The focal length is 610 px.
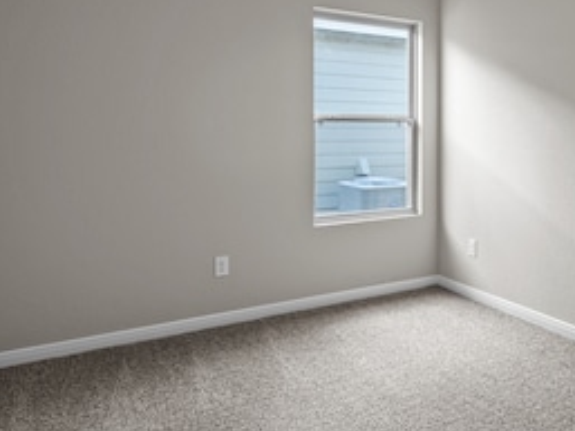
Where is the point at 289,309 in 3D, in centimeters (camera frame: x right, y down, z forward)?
(7, 58, 415)

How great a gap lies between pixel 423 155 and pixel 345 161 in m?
0.60

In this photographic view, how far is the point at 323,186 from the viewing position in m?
4.22

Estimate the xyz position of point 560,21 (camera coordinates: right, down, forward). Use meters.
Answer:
(1.59, -1.13, 3.17)

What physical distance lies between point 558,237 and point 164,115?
2404mm

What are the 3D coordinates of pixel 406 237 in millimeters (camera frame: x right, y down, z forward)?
(896, 156, 4443)

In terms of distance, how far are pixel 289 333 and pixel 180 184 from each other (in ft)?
3.55

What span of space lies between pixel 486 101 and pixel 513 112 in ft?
0.93

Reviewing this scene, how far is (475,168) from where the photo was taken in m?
4.06

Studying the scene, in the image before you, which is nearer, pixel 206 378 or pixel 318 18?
pixel 206 378

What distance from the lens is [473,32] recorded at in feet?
12.9

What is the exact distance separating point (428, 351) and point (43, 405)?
178cm

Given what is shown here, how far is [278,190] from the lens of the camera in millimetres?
4038

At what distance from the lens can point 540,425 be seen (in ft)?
8.07

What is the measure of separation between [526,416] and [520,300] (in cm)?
132

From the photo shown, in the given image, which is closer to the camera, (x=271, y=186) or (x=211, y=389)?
(x=211, y=389)

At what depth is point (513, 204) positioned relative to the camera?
372 centimetres

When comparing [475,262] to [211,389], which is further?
[475,262]

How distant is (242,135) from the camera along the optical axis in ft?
12.8

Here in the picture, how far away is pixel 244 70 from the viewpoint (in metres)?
3.84

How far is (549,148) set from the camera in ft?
11.1
